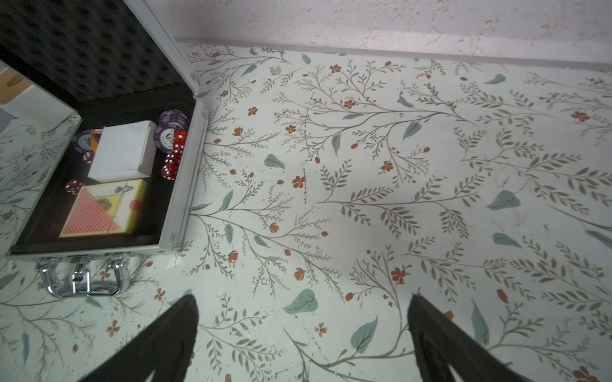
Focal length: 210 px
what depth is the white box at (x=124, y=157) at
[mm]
Maybe 292 millimetres.
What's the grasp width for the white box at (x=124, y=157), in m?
About 0.088 metres, judging by the image.
